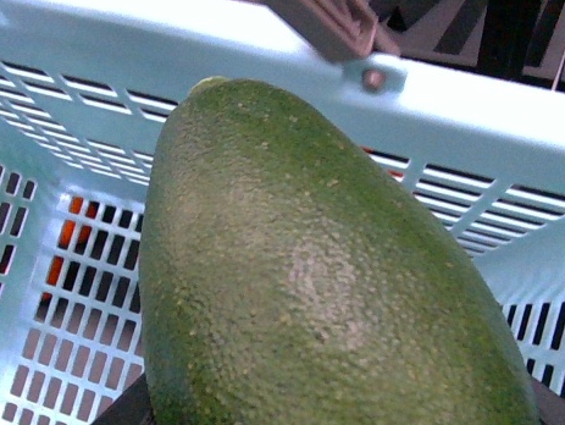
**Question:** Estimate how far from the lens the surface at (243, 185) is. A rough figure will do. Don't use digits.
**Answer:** seven centimetres

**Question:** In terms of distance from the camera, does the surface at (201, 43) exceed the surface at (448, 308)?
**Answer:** yes

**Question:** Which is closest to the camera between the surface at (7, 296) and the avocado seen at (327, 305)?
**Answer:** the avocado seen at (327, 305)

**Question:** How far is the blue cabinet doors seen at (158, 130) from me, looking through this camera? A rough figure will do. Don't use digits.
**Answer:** blue cabinet doors not visible

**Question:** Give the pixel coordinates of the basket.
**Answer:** (10, 183)

